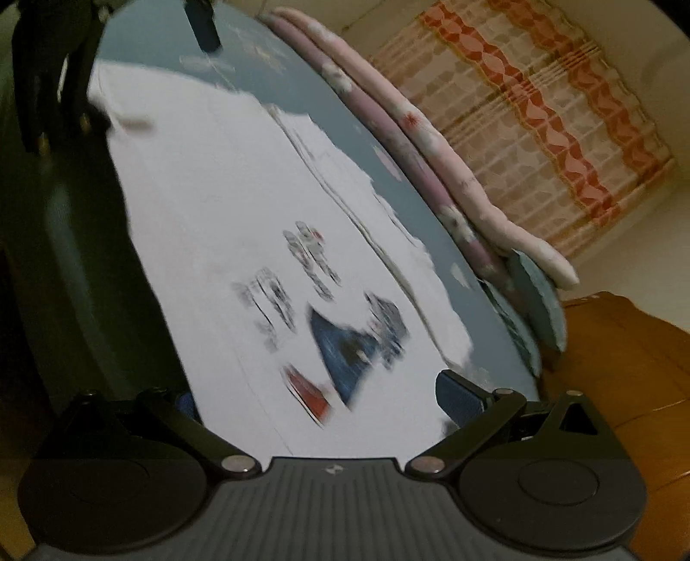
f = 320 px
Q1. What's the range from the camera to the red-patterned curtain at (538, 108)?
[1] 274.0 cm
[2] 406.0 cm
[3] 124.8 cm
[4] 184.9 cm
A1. 4

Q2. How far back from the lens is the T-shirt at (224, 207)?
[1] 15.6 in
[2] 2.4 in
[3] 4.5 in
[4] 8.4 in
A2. 4

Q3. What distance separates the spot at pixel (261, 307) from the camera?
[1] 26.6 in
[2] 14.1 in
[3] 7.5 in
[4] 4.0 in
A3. 3

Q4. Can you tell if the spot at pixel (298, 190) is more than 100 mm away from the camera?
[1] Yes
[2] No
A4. 1

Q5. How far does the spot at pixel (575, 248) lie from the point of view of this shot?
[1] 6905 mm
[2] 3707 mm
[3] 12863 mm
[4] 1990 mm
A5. 4

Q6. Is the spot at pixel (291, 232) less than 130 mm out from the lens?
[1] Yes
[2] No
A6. 2

